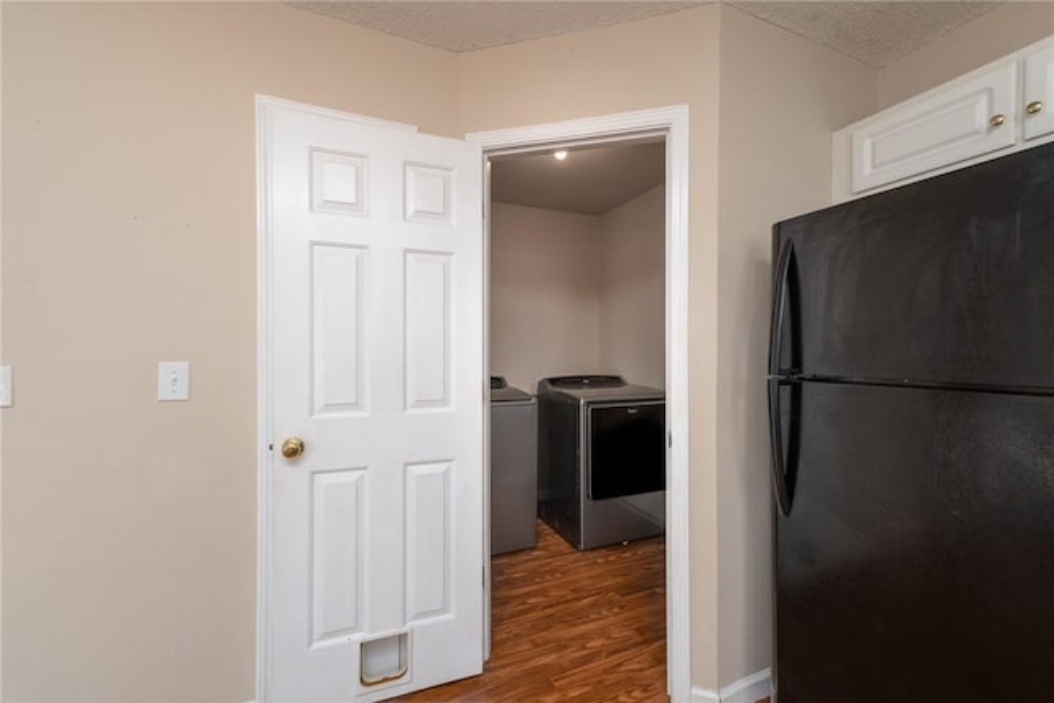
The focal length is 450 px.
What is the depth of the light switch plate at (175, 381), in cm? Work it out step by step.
Edge pixels: (173, 361), (173, 401)
True size ~ 12.2 cm
Size in the image = 401 - 361 = 40 px
Distance = focal length * true size / size in the image = 450 * 12.2 / 40 = 137.2 cm
